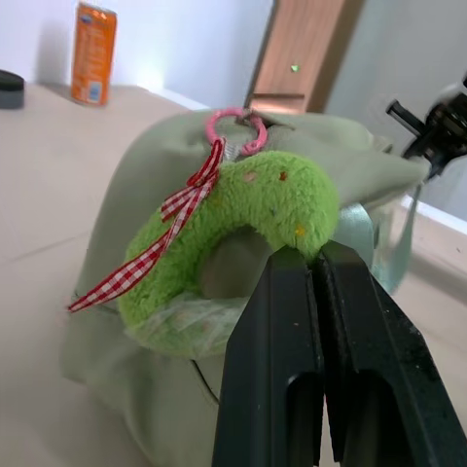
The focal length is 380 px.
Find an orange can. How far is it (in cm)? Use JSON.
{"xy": [91, 53], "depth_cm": 59.3}
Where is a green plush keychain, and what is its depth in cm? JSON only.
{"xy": [255, 208], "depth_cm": 10.3}
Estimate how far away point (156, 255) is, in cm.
11.5
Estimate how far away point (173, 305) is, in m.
0.12
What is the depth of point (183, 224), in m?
0.12
